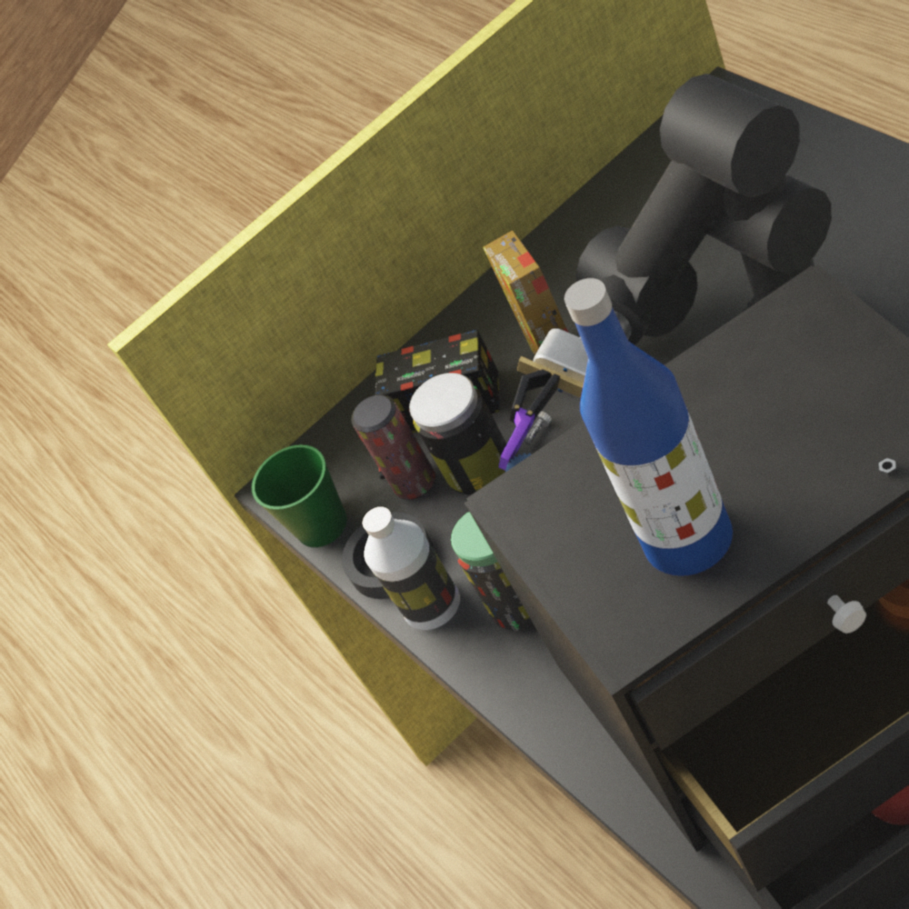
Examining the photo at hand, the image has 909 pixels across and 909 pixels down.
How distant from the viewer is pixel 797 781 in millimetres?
1414

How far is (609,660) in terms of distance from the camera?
4.391 ft

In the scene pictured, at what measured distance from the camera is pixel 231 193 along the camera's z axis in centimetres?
361.5

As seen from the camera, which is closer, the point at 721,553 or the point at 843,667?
the point at 721,553

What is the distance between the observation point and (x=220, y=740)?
8.801ft

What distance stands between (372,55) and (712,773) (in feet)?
8.613

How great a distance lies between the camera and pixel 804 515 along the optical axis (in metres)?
1.359

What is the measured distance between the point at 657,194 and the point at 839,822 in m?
0.685

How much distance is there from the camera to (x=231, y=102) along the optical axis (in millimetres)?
3839

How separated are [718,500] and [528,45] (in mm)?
851

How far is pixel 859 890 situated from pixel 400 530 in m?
0.589

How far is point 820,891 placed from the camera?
1.362 m

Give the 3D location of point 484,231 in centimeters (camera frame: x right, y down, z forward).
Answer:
(3.7, -28.1, 208.4)

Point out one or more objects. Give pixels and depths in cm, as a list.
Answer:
- bottle [647, 442]: 123.7 cm
- cup [294, 483]: 193.1 cm

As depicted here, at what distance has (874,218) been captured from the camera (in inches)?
76.29

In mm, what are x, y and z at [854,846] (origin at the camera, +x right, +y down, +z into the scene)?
(352, 345, 1458)

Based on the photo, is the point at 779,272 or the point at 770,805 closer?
the point at 770,805
